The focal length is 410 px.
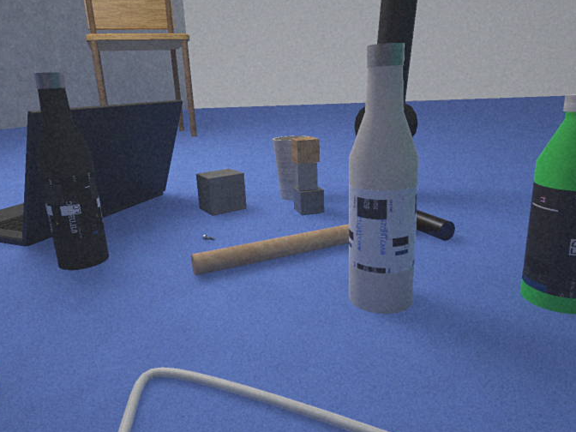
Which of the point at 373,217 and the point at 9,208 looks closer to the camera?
the point at 373,217

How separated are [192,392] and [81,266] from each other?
0.944ft

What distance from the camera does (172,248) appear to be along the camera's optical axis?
558mm

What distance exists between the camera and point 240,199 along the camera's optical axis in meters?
0.71

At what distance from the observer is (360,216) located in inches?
14.29

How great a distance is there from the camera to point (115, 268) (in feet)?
1.64

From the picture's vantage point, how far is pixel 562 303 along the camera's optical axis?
36.8cm

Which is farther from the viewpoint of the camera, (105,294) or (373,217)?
(105,294)

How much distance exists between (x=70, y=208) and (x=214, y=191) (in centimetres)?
24.8

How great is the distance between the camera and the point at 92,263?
1.662 feet

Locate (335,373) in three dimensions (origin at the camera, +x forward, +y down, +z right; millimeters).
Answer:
(305, 114, 34)

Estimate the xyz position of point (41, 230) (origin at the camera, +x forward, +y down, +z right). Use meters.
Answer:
(0.598, 0.021, -0.362)

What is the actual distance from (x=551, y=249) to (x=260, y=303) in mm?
263

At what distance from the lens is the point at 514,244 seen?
1.715 feet

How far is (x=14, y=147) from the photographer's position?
186.2cm

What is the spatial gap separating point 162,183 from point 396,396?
0.67 m
